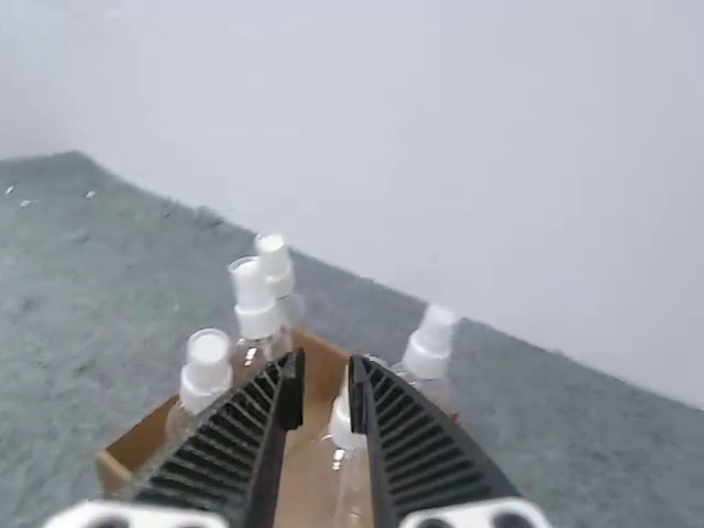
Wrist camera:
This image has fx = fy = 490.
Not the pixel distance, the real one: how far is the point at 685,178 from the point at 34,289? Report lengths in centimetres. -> Looks like 58.6 centimeters.
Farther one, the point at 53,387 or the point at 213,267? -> The point at 213,267 is further away.
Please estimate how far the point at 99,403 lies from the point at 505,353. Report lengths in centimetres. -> My estimate is 35.5 centimeters.
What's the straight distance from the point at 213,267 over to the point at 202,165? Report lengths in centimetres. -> About 18.0 centimeters apart.
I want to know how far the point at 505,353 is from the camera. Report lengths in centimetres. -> Depth: 47.7 centimeters.
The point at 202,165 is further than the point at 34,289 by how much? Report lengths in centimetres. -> Just about 16.9 centimeters.
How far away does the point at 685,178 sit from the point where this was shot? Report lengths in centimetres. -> Looks like 37.9 centimeters.
